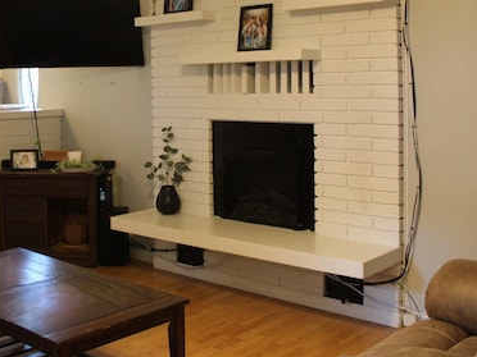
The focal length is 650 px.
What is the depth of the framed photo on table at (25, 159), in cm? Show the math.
Opposite edges: (10, 159), (38, 159)
Real size ≈ 22.0 cm
Size in pixels = 38 - 10 = 28 px
Depth = focal length * real size / size in pixels = 650 * 22.0 / 28 = 510.7 cm
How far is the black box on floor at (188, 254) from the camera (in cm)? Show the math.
Opposite edges: (175, 255), (204, 255)
Real size ≈ 20.0 cm
Size in pixels = 204 - 175 = 29 px
Depth = focal length * real size / size in pixels = 650 * 20.0 / 29 = 448.3 cm
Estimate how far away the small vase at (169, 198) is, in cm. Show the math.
Opposite edges: (168, 184), (168, 215)
Real size ≈ 21.1 cm
Size in pixels = 215 - 184 = 31 px
Depth = focal length * real size / size in pixels = 650 * 21.1 / 31 = 442.4 cm
